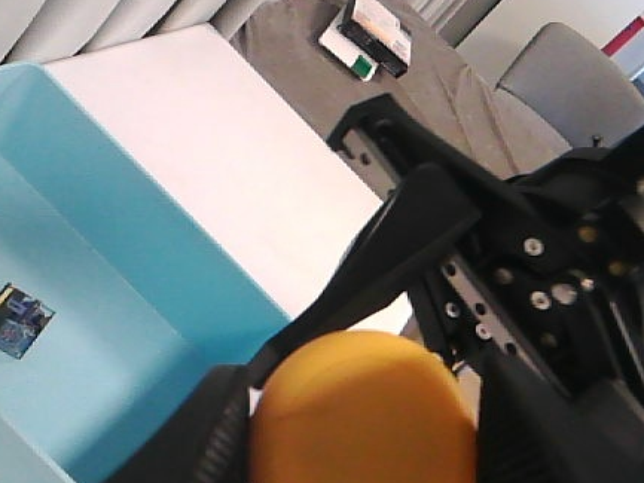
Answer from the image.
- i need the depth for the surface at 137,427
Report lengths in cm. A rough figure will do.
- about 60 cm
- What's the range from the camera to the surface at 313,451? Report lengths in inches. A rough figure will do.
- about 4 in
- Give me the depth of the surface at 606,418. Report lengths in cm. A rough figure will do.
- about 19 cm
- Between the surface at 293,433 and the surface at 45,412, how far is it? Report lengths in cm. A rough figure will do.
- about 50 cm
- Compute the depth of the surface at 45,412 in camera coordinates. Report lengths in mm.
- about 562 mm
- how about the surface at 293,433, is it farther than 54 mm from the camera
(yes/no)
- yes
